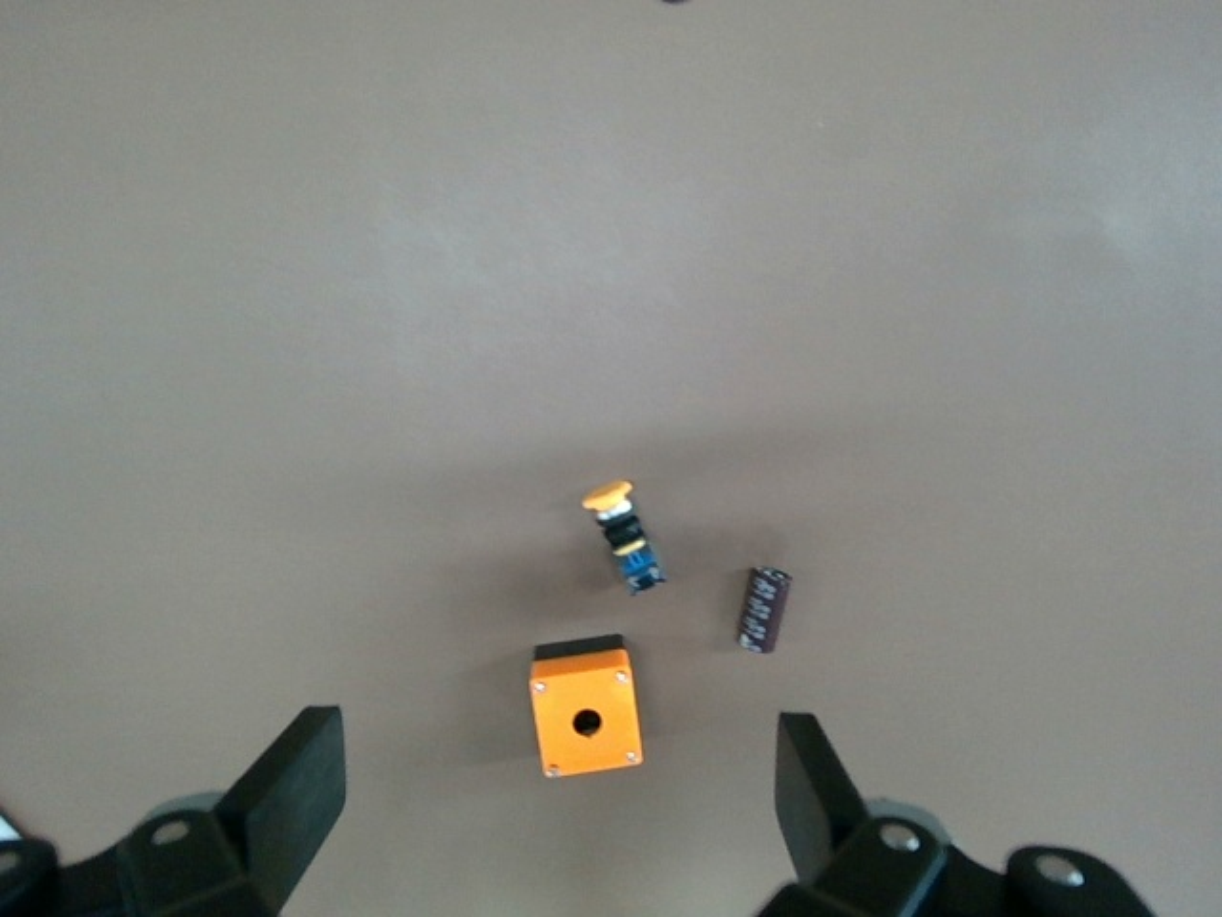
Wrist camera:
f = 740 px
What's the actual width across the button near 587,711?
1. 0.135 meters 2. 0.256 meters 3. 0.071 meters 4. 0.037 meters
3
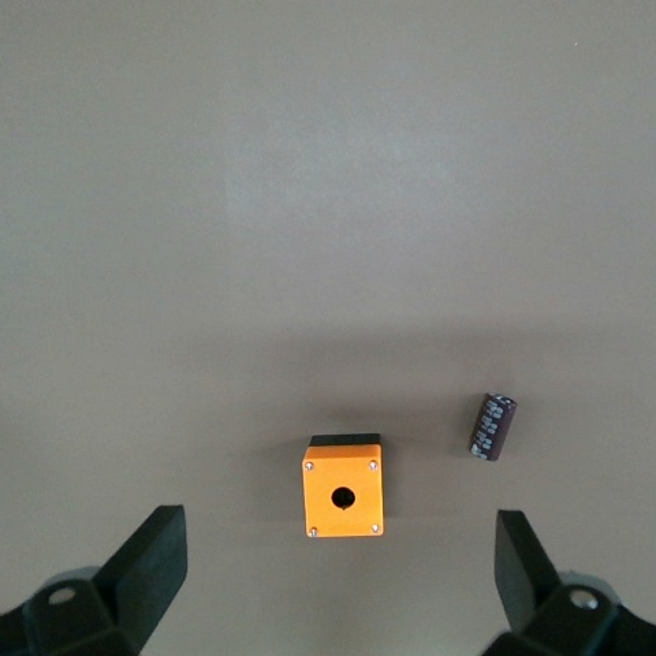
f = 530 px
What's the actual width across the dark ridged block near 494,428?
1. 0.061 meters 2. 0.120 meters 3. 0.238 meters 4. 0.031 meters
4
